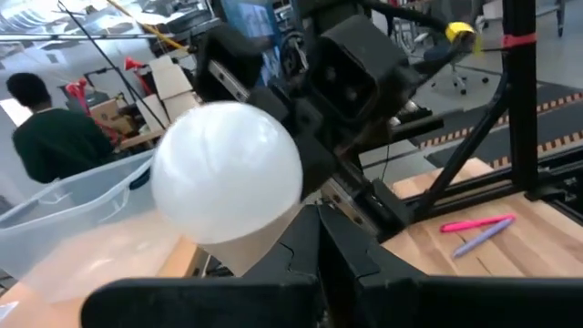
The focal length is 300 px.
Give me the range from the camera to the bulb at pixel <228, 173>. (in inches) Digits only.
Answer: 5.2
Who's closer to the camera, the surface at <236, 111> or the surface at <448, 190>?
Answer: surface at <236, 111>
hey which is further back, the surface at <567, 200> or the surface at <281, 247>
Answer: surface at <567, 200>
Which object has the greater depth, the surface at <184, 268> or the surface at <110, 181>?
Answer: surface at <110, 181>
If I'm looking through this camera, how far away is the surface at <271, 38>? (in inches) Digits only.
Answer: 44.2
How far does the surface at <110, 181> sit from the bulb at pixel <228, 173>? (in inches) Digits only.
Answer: 38.2
